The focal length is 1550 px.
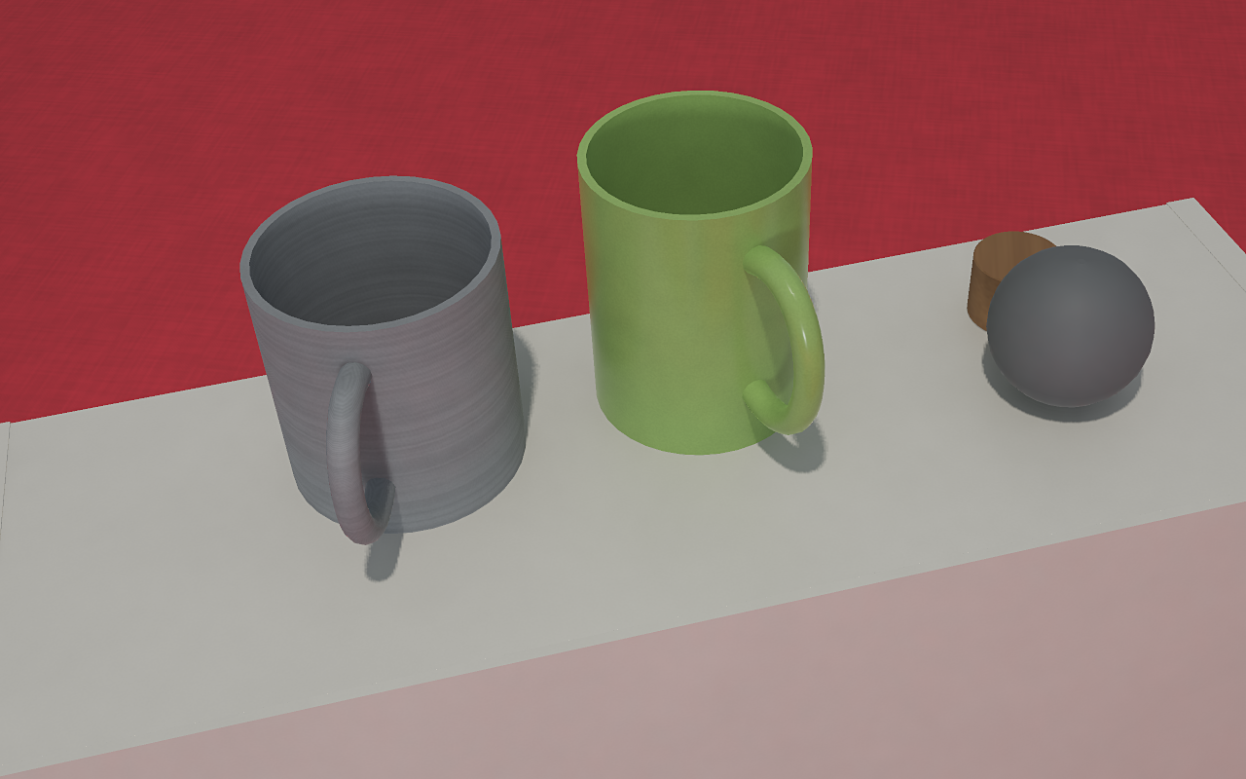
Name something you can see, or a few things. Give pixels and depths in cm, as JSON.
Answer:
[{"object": "mug", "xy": [391, 371], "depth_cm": 47.8}]

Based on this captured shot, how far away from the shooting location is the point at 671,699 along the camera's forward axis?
513 millimetres

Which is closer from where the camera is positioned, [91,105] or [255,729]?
[255,729]

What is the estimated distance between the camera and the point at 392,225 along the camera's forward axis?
0.539m

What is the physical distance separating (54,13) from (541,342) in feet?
4.335

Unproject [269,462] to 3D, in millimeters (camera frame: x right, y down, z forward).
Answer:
(-127, 26, 555)

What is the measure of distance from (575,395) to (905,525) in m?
0.132

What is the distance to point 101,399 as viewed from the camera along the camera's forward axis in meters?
1.217

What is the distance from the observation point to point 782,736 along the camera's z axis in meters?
0.542

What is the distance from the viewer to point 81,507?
54.2 centimetres

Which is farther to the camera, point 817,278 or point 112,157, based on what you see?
point 112,157

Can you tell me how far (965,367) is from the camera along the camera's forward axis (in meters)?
0.574

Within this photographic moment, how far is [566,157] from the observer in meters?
1.443

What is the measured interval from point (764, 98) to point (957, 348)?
37.69 inches

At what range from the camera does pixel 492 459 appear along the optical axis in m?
0.525

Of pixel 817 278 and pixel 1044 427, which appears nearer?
pixel 1044 427

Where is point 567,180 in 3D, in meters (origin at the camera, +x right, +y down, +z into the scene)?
(-0.051, -0.190, 1.414)

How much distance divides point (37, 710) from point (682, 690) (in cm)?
20.3
